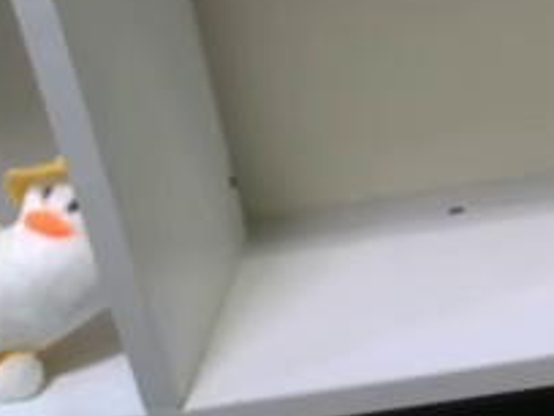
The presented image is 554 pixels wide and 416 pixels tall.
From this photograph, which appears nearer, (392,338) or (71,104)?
(71,104)

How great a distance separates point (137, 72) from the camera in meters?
0.353

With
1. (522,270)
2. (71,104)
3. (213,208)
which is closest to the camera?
(71,104)

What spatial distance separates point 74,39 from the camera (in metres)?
0.299

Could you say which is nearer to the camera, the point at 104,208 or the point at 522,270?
the point at 104,208

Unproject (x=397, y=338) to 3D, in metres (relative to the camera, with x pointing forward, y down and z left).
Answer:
(0.338, 0.050, -0.047)

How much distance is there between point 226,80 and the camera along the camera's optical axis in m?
0.473

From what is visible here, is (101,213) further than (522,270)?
No

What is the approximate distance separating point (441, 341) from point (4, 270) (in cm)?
16.8

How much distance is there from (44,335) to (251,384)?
0.089 m

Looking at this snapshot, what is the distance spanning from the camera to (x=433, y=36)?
18.01 inches

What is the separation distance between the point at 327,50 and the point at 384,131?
0.050 meters

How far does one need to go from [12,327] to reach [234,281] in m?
0.105

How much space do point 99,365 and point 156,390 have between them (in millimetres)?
53

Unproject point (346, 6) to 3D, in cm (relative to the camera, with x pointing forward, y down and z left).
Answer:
(45.7, -9.8, -3.6)

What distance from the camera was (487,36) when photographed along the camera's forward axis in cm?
45.5

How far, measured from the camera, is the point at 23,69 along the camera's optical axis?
47.2 cm

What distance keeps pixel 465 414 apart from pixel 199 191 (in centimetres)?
15.9

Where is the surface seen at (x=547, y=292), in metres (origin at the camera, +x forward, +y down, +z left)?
(0.346, 0.033, -0.108)

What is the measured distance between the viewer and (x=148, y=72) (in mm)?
364

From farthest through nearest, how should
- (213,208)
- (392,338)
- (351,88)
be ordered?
(351,88) > (213,208) > (392,338)

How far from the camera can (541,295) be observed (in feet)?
1.138

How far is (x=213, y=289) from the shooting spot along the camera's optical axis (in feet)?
1.296
